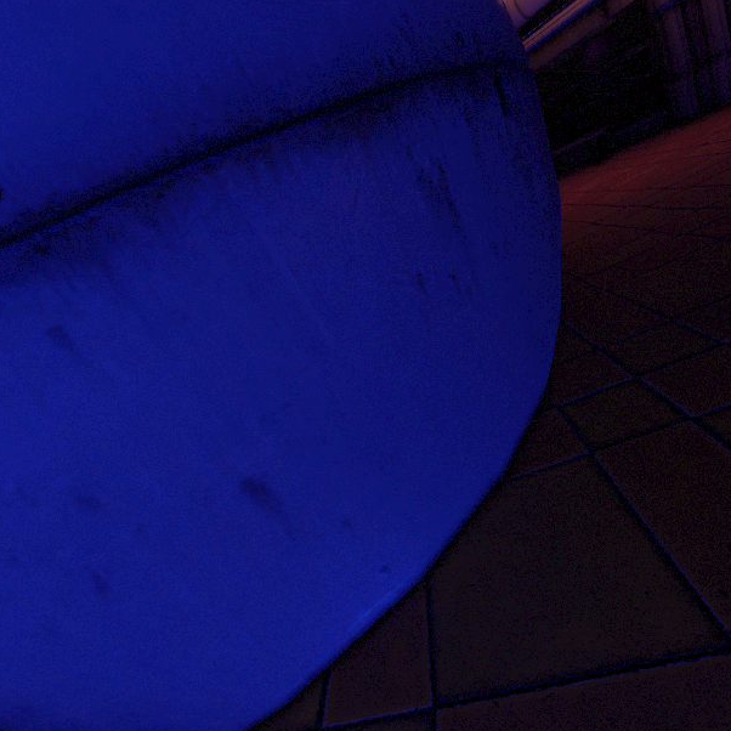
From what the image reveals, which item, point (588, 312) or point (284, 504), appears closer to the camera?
point (284, 504)

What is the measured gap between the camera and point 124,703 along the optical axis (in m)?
1.12

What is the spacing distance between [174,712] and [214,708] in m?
0.13

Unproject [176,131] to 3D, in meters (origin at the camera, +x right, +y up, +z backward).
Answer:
(-0.40, 0.50, -0.81)

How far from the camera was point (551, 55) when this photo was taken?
30.5 ft

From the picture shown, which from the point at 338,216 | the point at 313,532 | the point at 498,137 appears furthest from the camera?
the point at 498,137

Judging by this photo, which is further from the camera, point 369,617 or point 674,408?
point 674,408

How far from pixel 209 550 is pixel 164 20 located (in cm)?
125

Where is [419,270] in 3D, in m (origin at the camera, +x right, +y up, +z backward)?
(0.17, 0.31, -1.23)

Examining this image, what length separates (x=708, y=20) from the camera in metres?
7.19

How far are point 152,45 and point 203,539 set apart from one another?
45.0 inches

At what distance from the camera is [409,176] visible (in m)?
1.18

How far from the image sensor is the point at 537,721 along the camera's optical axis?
1.14 m

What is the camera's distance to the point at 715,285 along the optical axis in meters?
2.54

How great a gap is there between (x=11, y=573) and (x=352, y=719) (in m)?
1.20

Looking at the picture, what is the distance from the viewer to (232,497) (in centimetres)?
102

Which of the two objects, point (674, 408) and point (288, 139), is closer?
point (288, 139)

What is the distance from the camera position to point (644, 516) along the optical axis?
1494 millimetres

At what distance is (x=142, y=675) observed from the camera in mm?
1089

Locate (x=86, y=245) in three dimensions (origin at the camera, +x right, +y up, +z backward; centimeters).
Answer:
(-56, 24, -78)

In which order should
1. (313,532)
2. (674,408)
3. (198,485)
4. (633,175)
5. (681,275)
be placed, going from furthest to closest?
(633,175) → (681,275) → (674,408) → (313,532) → (198,485)

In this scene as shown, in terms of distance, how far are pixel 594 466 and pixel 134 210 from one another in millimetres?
1988

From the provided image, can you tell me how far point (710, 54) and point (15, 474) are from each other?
1171 centimetres
